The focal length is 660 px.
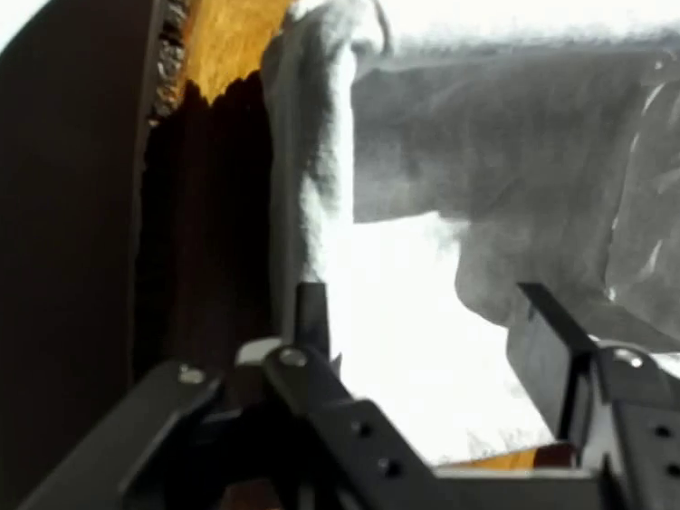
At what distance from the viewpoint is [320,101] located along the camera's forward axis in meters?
0.151

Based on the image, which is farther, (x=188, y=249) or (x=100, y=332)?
(x=100, y=332)

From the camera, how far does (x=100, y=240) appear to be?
25.9 centimetres

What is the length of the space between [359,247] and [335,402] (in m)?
0.152

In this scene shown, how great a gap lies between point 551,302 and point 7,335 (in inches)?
8.34

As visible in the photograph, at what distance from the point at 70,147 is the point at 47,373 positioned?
3.87 inches

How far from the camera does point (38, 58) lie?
227 millimetres

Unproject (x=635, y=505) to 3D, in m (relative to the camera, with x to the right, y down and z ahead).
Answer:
(0.036, 0.030, 0.083)

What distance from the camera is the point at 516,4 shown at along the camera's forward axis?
15.8 centimetres

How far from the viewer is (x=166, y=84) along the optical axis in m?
0.187

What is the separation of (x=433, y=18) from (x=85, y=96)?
142mm

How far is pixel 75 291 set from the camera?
264mm

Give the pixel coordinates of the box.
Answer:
[510, 134]

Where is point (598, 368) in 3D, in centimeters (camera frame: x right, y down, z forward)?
(4.8, 2.1, 12.7)

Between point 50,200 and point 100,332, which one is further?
point 100,332

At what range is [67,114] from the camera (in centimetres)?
23.7

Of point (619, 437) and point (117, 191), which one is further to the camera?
point (117, 191)

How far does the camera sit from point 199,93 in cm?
20.9
